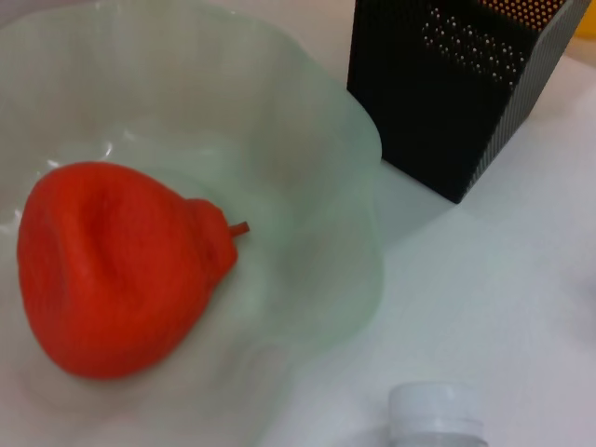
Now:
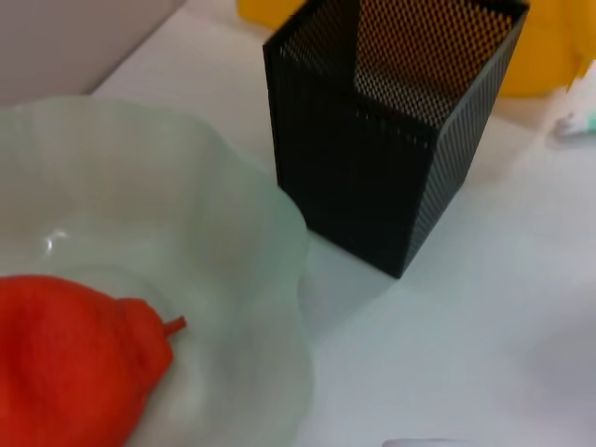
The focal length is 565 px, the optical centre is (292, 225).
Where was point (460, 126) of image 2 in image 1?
[550, 42]
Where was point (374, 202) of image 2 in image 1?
[449, 119]
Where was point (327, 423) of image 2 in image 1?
[379, 332]
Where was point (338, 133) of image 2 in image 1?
[425, 41]
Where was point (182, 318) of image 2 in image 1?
[245, 223]
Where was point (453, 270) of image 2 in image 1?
[512, 200]
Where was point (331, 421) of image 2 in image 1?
[383, 330]
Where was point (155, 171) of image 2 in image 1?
[224, 79]
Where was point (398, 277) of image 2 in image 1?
[457, 202]
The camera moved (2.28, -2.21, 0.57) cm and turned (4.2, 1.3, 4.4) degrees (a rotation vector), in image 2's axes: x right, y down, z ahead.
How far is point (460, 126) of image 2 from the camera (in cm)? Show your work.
Same point in image 1: (550, 42)
Lens distortion: small
Corrected for the turn = (550, 42) rotated by (-4.2, -1.3, -4.4) degrees = (517, 70)
Shift in x = 517 - 460 = 57 px
Pixels from centre = 517 - 292 = 225 px
Depth = (focal length * move right - pixels from centre * move ahead) / shift = (565 * 2.28 - 225 * 0.57) / 57 = (1288.2 - 128.25) / 57 = 1159.95 / 57 = 20.4 cm
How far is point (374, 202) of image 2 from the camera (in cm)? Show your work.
Same point in image 1: (449, 119)
Lens distortion: small
Corrected for the turn = (449, 119) rotated by (-4.2, -1.3, -4.4) degrees = (427, 151)
Shift in x = 427 - 374 = 53 px
Pixels from centre = 427 - 292 = 135 px
Depth = (focal length * move right - pixels from centre * move ahead) / shift = (565 * 2.28 - 135 * 0.57) / 53 = (1288.2 - 76.95) / 53 = 1211.25 / 53 = 22.9 cm
